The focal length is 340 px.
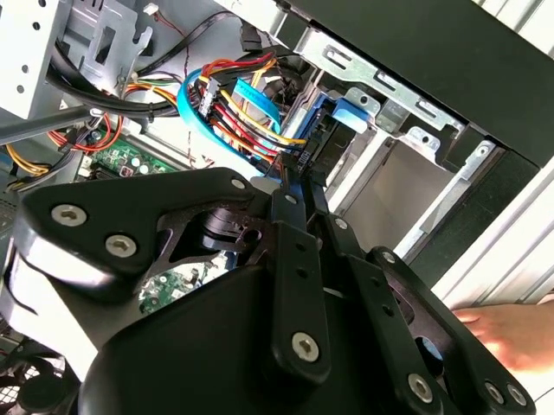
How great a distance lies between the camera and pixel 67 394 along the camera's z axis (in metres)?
0.32

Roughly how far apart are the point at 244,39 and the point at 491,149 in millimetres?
170

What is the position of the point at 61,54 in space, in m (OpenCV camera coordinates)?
(-0.119, -0.085, 0.189)

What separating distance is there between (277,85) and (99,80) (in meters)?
0.14

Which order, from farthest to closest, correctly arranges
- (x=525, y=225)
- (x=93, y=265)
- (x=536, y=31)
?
(x=525, y=225) > (x=536, y=31) > (x=93, y=265)

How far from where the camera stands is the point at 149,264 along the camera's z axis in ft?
0.23

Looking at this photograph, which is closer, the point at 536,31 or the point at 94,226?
the point at 94,226

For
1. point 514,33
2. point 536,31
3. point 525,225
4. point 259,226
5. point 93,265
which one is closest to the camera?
point 93,265

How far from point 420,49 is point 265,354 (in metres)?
0.13

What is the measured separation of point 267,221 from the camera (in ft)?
0.36

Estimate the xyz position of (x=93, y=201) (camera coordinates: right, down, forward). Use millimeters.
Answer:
(-41, -1, 77)

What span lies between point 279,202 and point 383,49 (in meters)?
0.08

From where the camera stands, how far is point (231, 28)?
287 mm

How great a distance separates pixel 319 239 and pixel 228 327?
2.37 inches

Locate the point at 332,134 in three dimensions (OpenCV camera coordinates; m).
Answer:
(0.028, -0.036, 0.171)

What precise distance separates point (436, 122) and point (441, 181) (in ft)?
0.12

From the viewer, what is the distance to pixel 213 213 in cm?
10.6

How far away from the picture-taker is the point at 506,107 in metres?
0.14

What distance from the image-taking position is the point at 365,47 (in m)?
0.14

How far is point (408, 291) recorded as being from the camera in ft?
0.35

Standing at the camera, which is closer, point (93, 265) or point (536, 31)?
point (93, 265)

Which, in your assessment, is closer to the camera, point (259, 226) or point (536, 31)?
point (259, 226)

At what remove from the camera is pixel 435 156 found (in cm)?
16.6
